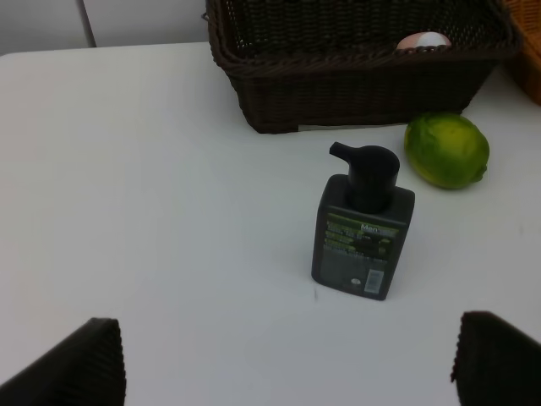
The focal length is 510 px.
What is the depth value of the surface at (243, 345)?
388 millimeters or so.
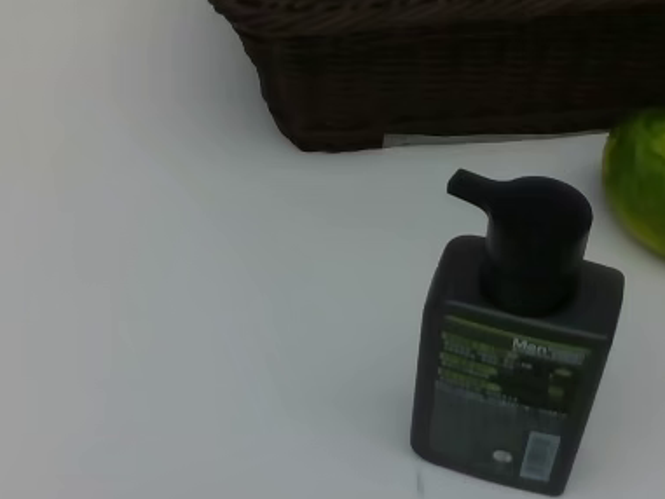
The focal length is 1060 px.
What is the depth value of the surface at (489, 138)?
550 millimeters or so.
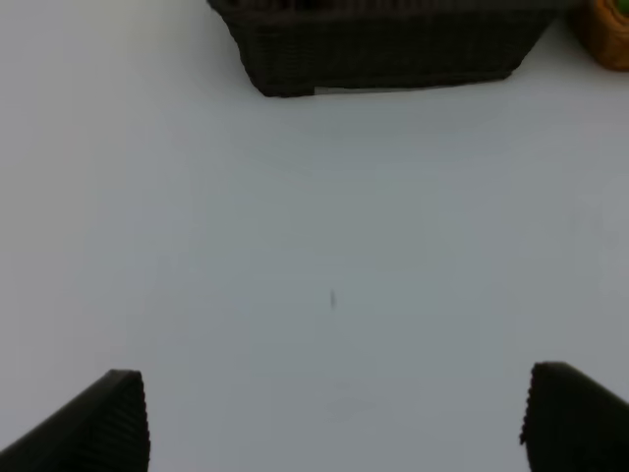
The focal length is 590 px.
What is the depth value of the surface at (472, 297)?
414 millimeters or so.
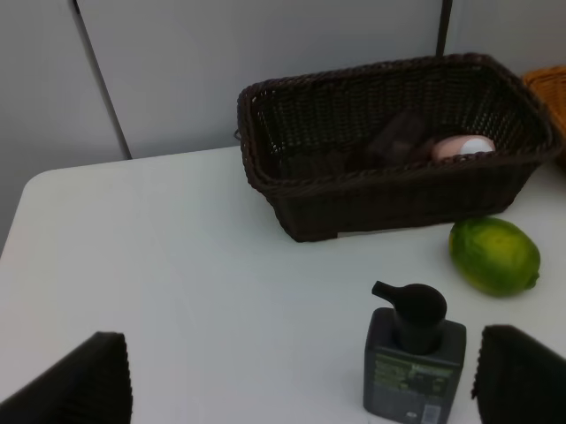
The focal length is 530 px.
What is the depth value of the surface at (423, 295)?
340 millimeters or so.
